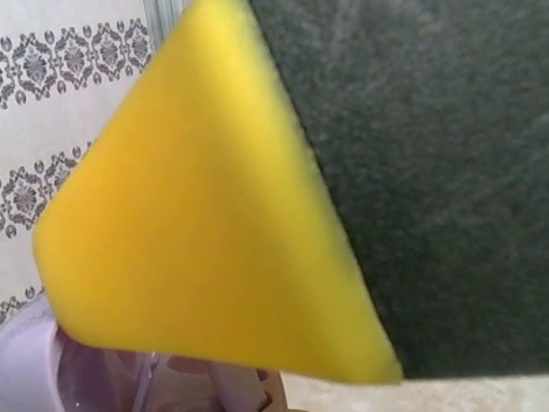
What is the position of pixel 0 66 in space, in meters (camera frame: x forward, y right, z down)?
(0.542, -0.287, -0.147)

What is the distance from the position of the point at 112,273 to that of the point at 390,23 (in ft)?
0.11

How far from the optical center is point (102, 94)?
26.51 inches

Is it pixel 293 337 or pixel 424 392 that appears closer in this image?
pixel 293 337

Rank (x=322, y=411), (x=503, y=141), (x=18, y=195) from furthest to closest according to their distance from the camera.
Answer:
(x=18, y=195), (x=322, y=411), (x=503, y=141)

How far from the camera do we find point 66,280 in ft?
0.19

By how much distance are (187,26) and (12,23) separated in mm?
607

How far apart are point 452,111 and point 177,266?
1.00 inches

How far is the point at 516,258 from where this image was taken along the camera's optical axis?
1.63 inches

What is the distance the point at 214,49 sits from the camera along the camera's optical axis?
0.04 m

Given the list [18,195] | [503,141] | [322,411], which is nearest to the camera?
[503,141]

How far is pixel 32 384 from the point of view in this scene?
0.05 m

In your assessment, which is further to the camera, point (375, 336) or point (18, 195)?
point (18, 195)

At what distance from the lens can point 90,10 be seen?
64.8 cm

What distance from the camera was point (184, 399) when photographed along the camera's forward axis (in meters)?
0.07

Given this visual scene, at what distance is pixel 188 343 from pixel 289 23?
29 millimetres

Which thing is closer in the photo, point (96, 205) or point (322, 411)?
point (96, 205)

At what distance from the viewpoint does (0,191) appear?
546 mm

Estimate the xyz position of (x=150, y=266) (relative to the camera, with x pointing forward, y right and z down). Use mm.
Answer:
(49, -12, 6)

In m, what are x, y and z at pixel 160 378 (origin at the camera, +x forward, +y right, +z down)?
(0.076, -0.017, 0.025)

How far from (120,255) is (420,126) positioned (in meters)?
0.03

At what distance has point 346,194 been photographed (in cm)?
4.1
